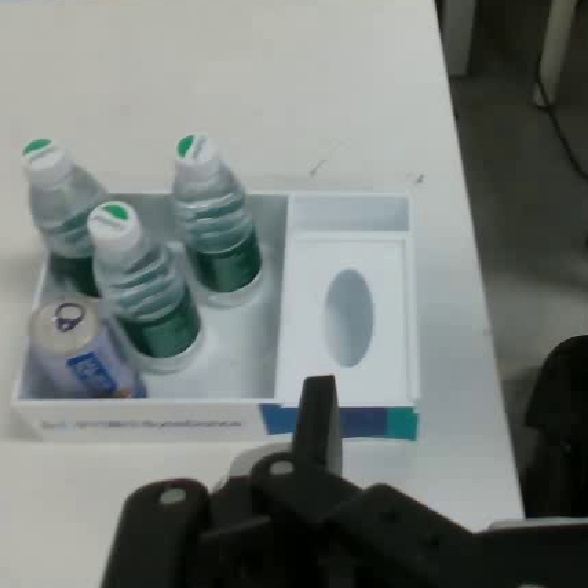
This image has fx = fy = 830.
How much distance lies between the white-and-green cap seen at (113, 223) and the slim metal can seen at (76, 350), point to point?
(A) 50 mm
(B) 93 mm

(B)

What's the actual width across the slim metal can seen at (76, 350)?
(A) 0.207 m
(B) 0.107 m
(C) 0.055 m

(C)

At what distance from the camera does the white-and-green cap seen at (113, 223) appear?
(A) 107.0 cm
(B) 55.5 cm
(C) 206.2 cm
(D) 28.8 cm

(B)

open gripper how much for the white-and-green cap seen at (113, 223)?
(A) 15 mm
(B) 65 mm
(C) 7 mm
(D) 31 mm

(D)

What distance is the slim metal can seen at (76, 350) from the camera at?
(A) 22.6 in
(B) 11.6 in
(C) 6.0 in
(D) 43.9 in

(A)

